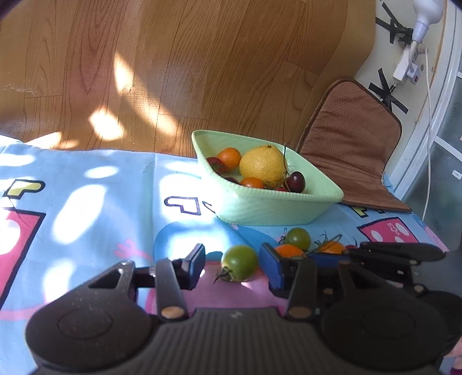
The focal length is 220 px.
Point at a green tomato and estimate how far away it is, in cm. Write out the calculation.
Pixel: (239, 262)
Edge pixels: (229, 273), (254, 249)
Apparent span = √((254 - 229)² + (273 - 249)²) = 35 px
True span ≈ 2.7 cm
Distance = focal length · true span / apparent span = 220 · 2.7 / 35 = 17.0 cm
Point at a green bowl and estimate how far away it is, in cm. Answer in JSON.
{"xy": [260, 202], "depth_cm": 20.0}
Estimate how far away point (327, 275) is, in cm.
8.7
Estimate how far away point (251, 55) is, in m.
0.292
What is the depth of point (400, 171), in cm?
60.6
